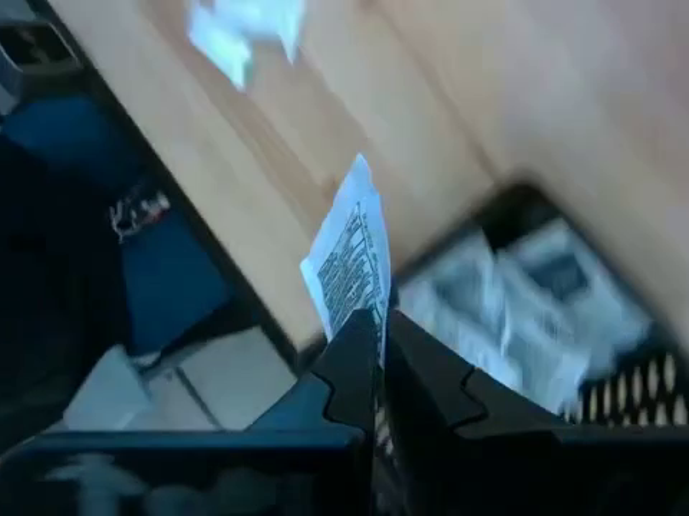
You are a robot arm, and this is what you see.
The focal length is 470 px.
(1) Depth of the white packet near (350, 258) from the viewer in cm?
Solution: 12.5 centimetres.
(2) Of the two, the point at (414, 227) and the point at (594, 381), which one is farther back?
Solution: The point at (414, 227).
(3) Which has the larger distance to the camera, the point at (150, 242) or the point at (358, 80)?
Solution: The point at (150, 242).
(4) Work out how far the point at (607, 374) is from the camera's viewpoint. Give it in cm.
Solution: 19.6 centimetres.
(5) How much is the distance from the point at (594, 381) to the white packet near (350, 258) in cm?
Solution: 13.6 centimetres.
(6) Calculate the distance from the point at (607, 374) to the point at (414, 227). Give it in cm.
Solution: 10.9 centimetres.
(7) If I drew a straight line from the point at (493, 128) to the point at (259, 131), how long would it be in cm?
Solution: 13.4 centimetres.
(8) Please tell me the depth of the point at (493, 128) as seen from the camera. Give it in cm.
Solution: 20.4 centimetres.
